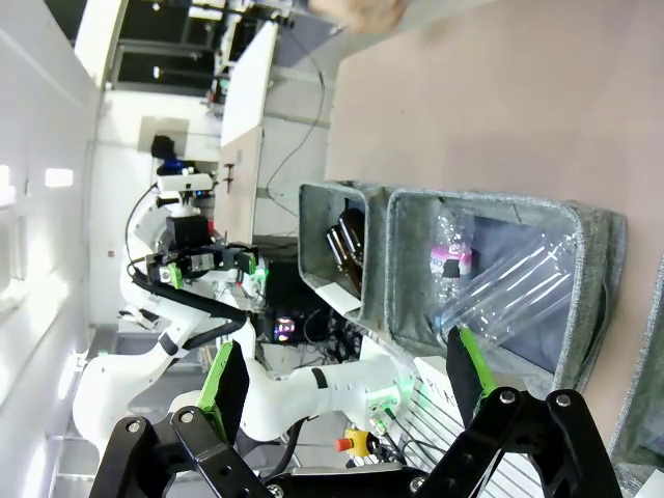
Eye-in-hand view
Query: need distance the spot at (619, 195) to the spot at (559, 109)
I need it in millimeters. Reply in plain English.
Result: Straight line: 143mm.
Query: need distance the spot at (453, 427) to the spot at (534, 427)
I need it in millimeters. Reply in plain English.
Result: Straight line: 570mm.
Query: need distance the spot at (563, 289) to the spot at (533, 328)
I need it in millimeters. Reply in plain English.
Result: Straight line: 67mm.
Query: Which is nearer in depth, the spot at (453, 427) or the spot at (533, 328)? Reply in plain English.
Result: That's the spot at (533, 328).
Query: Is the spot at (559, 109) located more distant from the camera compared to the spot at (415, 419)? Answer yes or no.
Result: no
